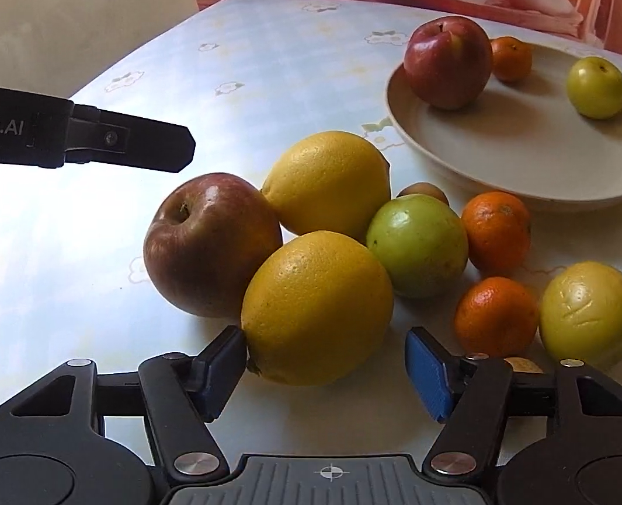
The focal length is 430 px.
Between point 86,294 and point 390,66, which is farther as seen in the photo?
point 390,66

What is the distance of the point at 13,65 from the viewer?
0.815 metres

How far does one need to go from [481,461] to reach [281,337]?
0.081 metres

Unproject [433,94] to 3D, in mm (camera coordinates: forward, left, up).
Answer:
(271, -82, 105)

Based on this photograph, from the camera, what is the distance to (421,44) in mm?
259

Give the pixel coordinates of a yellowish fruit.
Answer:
[522,364]

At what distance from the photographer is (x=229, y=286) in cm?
17.7

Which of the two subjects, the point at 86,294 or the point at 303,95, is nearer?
the point at 86,294

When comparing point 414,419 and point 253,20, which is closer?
point 414,419

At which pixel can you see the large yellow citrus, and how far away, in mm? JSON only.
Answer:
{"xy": [318, 308], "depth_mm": 129}

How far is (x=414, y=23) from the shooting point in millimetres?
407

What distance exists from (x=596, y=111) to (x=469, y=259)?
174mm

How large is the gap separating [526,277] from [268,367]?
0.139 m

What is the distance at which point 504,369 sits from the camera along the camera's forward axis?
0.295 ft

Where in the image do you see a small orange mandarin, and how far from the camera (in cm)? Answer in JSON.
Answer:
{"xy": [494, 316], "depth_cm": 15.8}

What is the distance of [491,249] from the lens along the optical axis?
0.181 m

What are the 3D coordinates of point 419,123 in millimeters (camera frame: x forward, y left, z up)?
(278, -72, 87)

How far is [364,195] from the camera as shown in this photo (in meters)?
0.198

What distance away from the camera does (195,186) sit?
18.5cm

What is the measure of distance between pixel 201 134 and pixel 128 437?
0.764 ft
